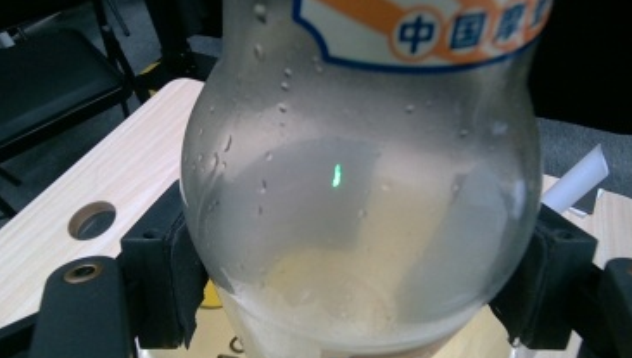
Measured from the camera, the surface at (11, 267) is 356mm away.
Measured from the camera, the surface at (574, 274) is 73mm away.
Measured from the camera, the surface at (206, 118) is 63mm away.
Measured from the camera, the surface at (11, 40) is 1527mm away.
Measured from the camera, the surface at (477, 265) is 63mm away.
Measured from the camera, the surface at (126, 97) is 973mm away.
